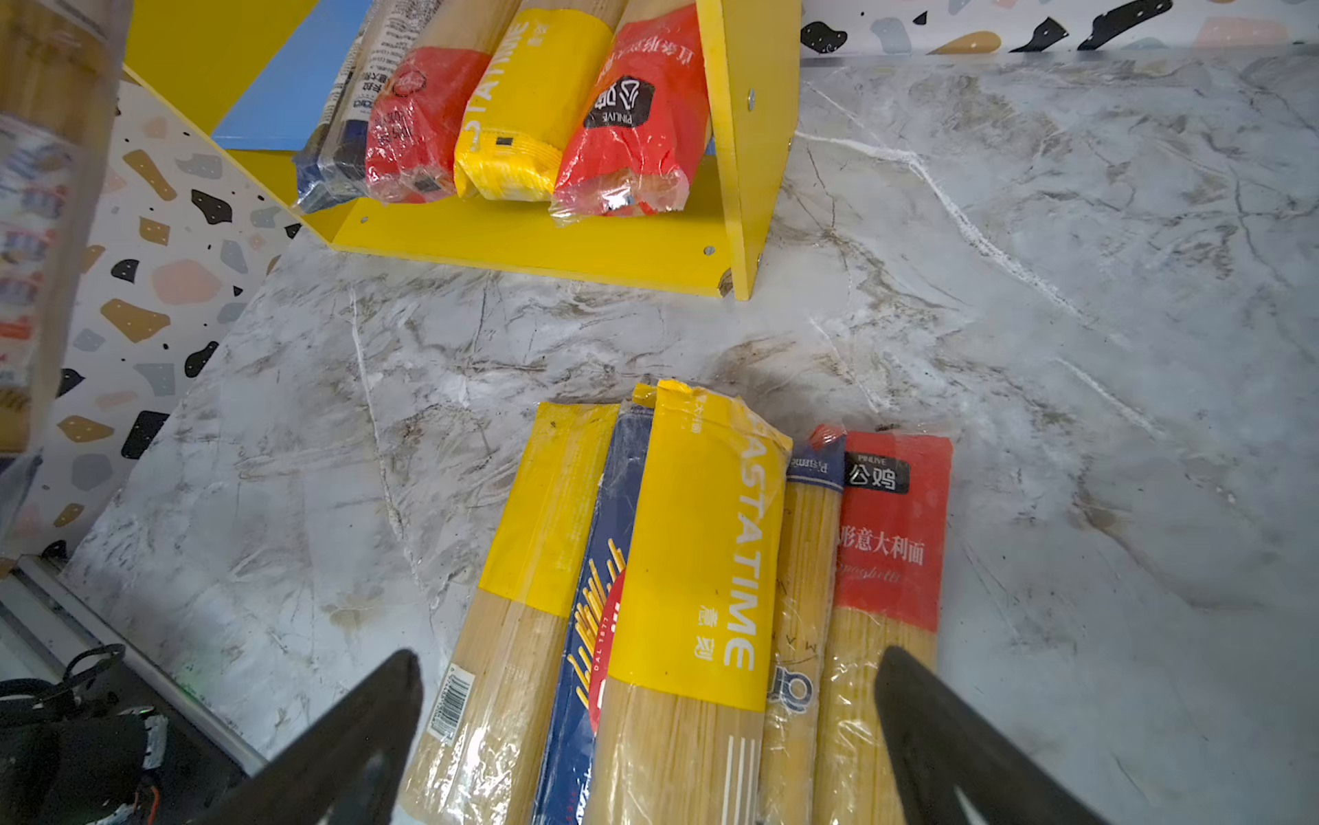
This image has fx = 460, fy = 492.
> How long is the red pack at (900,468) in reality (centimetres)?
It measures roughly 9.9 centimetres.
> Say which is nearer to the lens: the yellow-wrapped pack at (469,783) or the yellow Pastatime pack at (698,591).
Going with the yellow Pastatime pack.
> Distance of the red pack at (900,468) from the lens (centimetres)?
Somewhere near 27.4 centimetres.
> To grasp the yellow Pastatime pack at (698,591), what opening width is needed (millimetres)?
Around 77 millimetres, I'd say.
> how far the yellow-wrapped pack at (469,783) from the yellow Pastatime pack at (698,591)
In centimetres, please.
18.6 centimetres
